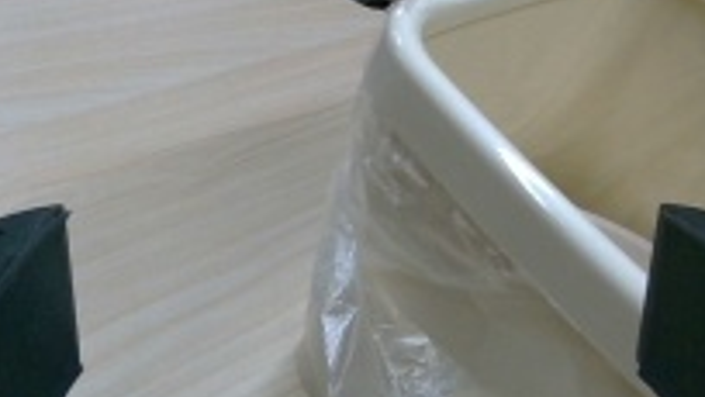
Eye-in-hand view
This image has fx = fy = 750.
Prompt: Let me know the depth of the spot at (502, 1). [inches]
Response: It's about 8.7 inches away.

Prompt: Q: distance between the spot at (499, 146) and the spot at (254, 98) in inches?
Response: They're about 9.7 inches apart.

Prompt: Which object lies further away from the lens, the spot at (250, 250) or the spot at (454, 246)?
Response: The spot at (250, 250).

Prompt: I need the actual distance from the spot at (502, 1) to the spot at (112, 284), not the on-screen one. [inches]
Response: Somewhere around 7.0 inches.

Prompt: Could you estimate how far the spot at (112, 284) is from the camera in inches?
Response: Close to 11.4 inches.

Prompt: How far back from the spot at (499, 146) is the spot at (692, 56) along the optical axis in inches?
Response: That's about 4.4 inches.

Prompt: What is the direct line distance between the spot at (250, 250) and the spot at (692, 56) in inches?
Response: It comes to 7.3 inches.

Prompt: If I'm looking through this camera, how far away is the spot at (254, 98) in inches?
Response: Maybe 15.3 inches.

